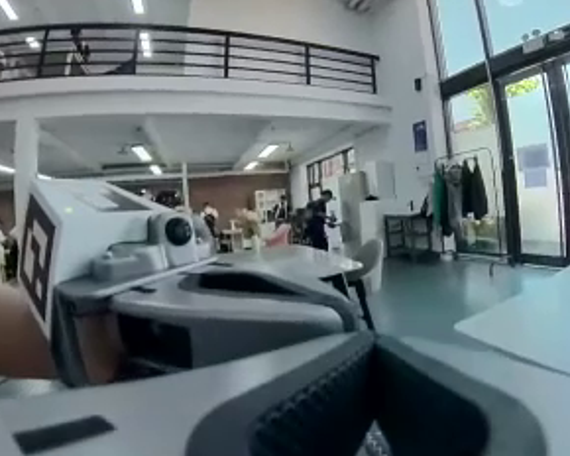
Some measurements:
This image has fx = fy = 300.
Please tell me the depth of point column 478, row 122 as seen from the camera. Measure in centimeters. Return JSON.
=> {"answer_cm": 331}
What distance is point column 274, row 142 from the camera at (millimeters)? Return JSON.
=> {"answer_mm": 5638}
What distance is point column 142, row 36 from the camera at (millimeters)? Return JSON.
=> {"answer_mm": 3899}
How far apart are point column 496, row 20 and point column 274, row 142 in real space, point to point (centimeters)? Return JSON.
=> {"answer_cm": 429}
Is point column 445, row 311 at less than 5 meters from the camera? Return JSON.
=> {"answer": true}
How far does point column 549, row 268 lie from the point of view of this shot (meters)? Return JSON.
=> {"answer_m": 2.60}
